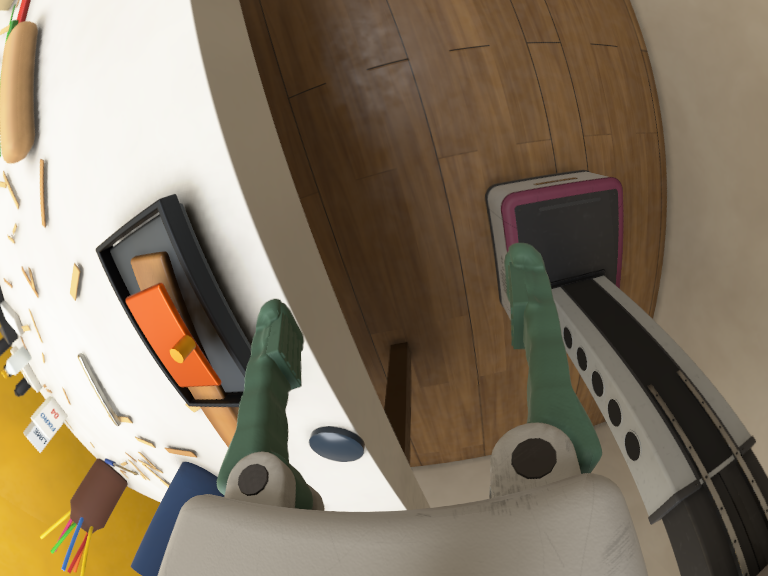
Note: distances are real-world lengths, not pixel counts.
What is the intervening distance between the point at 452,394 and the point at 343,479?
1.006m

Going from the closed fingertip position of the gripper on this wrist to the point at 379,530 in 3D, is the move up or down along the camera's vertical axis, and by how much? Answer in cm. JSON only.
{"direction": "down", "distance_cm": 3.2}

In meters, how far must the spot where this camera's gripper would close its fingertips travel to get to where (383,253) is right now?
0.857

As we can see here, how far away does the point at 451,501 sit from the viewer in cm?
130.3

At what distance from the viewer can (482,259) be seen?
965 millimetres

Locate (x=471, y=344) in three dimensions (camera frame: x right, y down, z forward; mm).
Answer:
(349, 225, 1127)

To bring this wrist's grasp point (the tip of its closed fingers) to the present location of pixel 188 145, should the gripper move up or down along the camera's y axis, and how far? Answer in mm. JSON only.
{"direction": "up", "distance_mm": 111}

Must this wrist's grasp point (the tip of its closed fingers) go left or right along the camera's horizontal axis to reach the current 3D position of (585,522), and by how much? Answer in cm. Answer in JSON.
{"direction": "right", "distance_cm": 2.2}

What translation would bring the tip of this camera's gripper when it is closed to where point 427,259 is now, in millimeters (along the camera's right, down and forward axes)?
(141, -100, 846)

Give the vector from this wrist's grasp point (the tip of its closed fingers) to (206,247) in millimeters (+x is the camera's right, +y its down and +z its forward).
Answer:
(-148, -37, 71)

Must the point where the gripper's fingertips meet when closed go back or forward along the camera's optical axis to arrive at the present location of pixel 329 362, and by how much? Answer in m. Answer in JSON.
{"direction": "forward", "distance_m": 0.138}

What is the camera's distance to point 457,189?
0.867m

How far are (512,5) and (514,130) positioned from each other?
45.1 cm

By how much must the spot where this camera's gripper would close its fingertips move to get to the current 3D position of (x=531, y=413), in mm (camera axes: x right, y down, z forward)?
(29, 25, -76)

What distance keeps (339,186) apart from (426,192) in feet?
0.902

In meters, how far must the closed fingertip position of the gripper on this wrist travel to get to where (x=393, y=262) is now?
0.866

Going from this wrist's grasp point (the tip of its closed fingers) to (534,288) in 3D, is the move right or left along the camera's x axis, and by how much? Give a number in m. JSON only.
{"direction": "right", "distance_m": 0.047}

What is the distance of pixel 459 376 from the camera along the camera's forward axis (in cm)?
120.9

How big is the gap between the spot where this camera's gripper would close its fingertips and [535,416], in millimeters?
87

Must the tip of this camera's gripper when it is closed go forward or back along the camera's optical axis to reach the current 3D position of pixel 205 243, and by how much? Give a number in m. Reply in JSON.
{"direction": "forward", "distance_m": 0.069}
